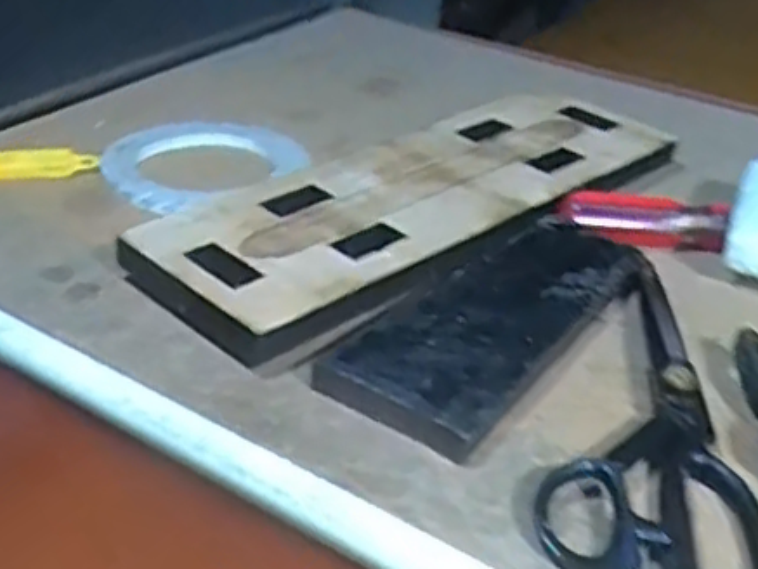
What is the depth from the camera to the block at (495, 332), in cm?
48.4
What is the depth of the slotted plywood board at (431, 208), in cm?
56.7
